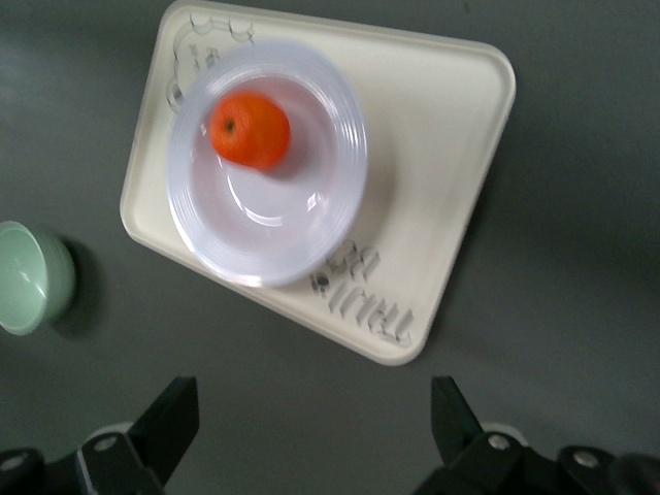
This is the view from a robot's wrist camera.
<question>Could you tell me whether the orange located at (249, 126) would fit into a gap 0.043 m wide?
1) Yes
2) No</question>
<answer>2)</answer>
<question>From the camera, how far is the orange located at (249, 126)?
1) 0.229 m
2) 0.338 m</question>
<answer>2)</answer>
